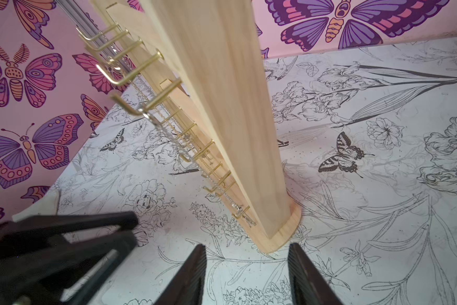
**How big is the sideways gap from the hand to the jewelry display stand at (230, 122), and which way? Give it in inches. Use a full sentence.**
Seen from the wrist camera, the jewelry display stand at (230, 122) is offset from the fingertips by 0.4 inches left.

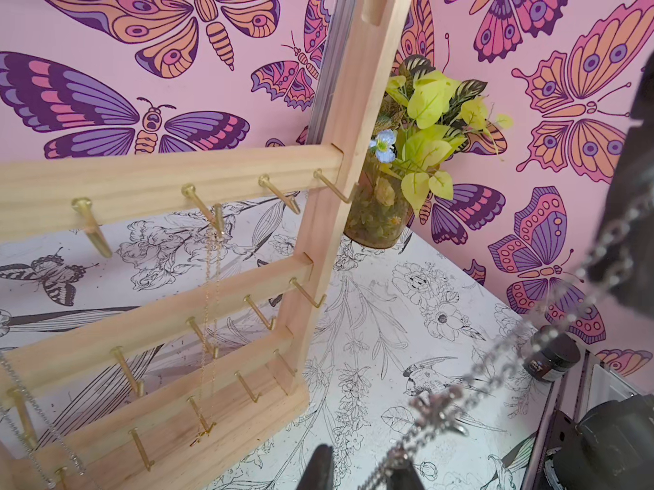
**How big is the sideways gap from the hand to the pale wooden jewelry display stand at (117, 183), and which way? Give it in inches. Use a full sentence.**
Seen from the wrist camera, the pale wooden jewelry display stand at (117, 183) is offset from the fingertips by 3.9 inches left.

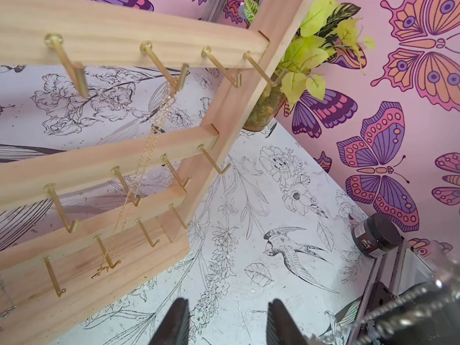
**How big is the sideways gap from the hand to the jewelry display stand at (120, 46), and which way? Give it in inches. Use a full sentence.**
Seen from the wrist camera, the jewelry display stand at (120, 46) is offset from the fingertips by 2.0 inches left.

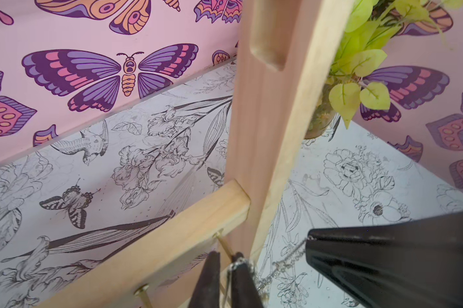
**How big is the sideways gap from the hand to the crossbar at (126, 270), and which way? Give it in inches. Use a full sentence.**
Seen from the wrist camera, the crossbar at (126, 270) is offset from the fingertips by 1.6 inches left.

